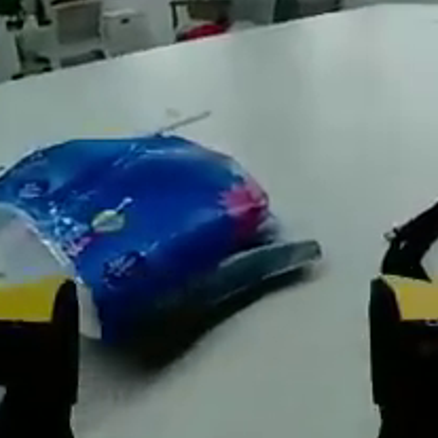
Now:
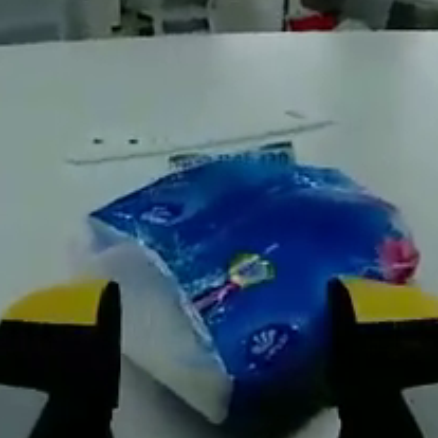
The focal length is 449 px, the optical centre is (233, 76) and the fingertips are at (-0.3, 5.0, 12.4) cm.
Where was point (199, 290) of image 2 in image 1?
[66, 242]
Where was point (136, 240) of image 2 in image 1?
[14, 210]
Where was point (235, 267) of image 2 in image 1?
[97, 221]
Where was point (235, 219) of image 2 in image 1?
[94, 185]
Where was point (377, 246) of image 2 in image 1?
[223, 192]
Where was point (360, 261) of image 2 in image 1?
[208, 206]
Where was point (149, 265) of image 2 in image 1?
[27, 225]
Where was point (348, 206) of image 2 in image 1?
[188, 163]
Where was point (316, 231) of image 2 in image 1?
[163, 187]
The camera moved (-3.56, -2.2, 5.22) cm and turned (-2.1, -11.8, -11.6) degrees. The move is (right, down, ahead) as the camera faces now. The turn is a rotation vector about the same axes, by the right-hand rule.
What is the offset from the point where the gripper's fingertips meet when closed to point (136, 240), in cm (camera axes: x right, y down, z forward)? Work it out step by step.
Match in image 1: (14, 210)
Lens distortion: large, but it mostly cancels out here
With the camera's turn undone = (14, 210) rotated by (2.1, 11.8, 11.6) degrees = (102, 149)
Shift in y = 149 - 240 = -91 px
Pixels from centre = 149 - 76 = 73 px
Depth = (focal length * move down - pixels from centre * move ahead) / shift = (449 * (-2.2) - 73 * 5.22) / (-91) = (-987.8 - 381.06) / (-91) = -1368.86 / (-91) = 15.0 cm
Right of the camera ~ -3.5 cm
Down from the camera ~ 5.9 cm
From the fingertips = (right, down, depth) - fingertips = (-3.5, 5.9, 15.0) - (-0.3, 5.0, 12.4) = (-3.2, 0.9, 2.6) cm
Between the fingers? no
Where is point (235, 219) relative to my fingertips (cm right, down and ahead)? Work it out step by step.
Match in image 1: (94, 185)
Lens distortion: large, but it mostly cancels out here
With the camera's turn undone = (94, 185) rotated by (2.1, 11.8, 11.6) degrees = (174, 144)
Shift in y = 144 - 219 = -75 px
Pixels from centre = 144 - 76 = 68 px
Depth = (focal length * move down - pixels from centre * move ahead) / shift = (449 * (-2.2) - 68 * 5.22) / (-75) = (-987.8 - 354.96) / (-75) = -1342.76 / (-75) = 17.9 cm
Right of the camera ~ 0.1 cm
Down from the camera ~ 5.9 cm
From the fingertips = (right, down, depth) - fingertips = (0.1, 5.9, 17.9) - (-0.3, 5.0, 12.4) = (0.4, 0.9, 5.5) cm
Between the fingers? no
